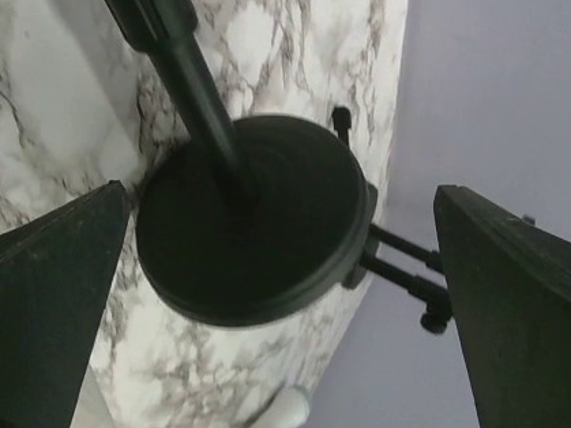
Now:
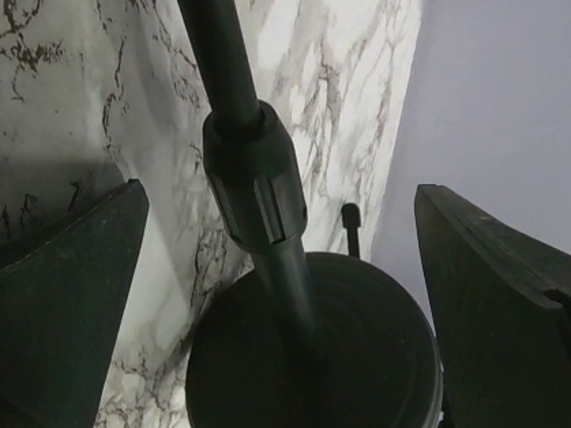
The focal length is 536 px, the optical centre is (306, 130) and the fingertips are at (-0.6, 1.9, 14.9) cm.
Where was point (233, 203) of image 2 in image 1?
out of view
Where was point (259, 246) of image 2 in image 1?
[148, 44]
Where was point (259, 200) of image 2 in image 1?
out of view
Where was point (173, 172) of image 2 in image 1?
out of view
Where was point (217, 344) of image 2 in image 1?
[166, 188]
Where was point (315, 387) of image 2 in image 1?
[244, 220]
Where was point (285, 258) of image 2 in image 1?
[181, 62]
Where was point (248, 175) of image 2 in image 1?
out of view
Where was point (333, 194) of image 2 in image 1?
[317, 91]
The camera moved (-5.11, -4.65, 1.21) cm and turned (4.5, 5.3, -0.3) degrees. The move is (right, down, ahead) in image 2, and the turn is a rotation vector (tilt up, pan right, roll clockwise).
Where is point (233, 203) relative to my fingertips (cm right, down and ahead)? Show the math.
Match in image 1: out of view, so can't triangulate
Depth by eye: about 13.8 cm
Right of the camera = (x - centre x) * depth / focal length = (233 - 306) * 13.8 / 536 = -1.9 cm
Down from the camera = (y - centre y) * depth / focal length = (203 - 130) * 13.8 / 536 = 1.9 cm
From the fingertips = (right, down, depth) - fingertips = (-1.9, 1.9, 13.8) - (-0.6, 1.9, 14.9) = (-1.3, 0.0, -1.1) cm
Between the fingers? yes
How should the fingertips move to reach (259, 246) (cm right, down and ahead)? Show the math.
Match in image 1: (148, 44)
Lens distortion: small
Without the rotation = (148, 44) rotated by (-4.5, -5.3, 0.3) degrees = (95, 84)
Parallax in x = 95 - 259 = -164 px
Pixels from centre = 95 - 306 = -211 px
Depth = (focal length * move right - pixels from centre * move ahead) / parallax = (536 * (-5.11) - (-211) * 1.21) / (-164) = (-2738.96 - (-255.31)) / (-164) = -2483.65 / (-164) = 15.1 cm
Right of the camera = (x - centre x) * depth / focal length = (259 - 306) * 15.1 / 536 = -1.3 cm
Down from the camera = (y - centre y) * depth / focal length = (246 - 130) * 15.1 / 536 = 3.3 cm
From the fingertips = (right, down, depth) - fingertips = (-1.3, 3.3, 15.1) - (-0.6, 1.9, 14.9) = (-0.7, 1.4, 0.2) cm
Between the fingers? maybe
